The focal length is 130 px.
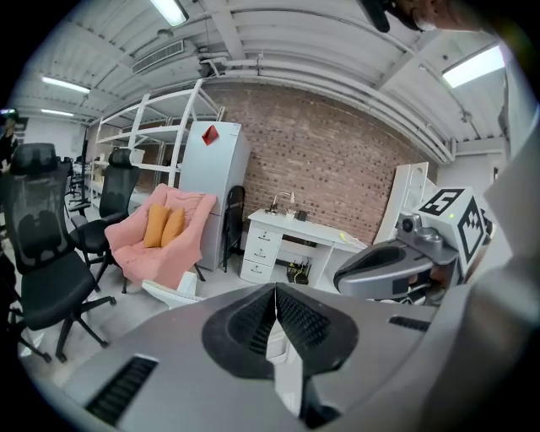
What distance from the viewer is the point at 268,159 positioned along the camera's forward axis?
1572 millimetres

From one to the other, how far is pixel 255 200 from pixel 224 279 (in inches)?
41.36

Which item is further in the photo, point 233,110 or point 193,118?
point 233,110

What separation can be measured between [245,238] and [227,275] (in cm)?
57.9

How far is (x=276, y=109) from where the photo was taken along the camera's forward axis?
4.645 feet

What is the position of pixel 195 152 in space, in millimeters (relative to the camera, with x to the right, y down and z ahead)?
(-713, -608, 1019)

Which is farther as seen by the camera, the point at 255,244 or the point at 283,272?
the point at 283,272

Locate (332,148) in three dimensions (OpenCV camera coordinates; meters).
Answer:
(0.806, -0.889, 1.455)

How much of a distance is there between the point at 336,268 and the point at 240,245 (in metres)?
1.33

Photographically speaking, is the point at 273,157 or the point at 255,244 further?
the point at 273,157

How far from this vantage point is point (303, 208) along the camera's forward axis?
165.4cm

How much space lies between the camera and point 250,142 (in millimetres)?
1544

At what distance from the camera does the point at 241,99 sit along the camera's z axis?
1420 mm

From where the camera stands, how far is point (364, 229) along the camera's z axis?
161.4 cm

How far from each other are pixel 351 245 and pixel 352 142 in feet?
4.47

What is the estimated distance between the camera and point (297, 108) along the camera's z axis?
1387 millimetres

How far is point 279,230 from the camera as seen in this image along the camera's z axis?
3.847 ft
